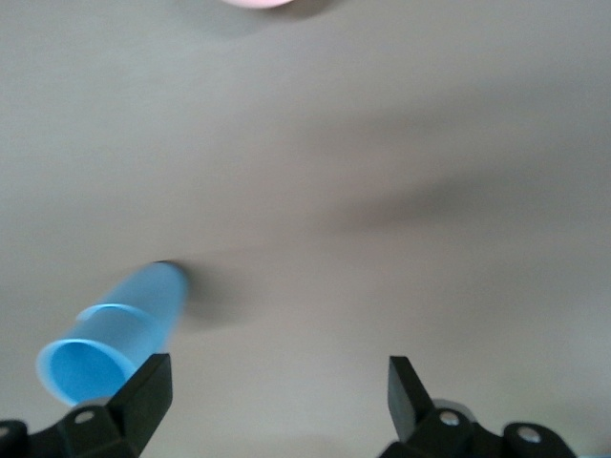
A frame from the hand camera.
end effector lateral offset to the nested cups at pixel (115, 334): Left: 5.5 inches
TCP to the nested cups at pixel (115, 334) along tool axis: 4.8 inches
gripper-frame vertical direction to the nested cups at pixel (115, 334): Down
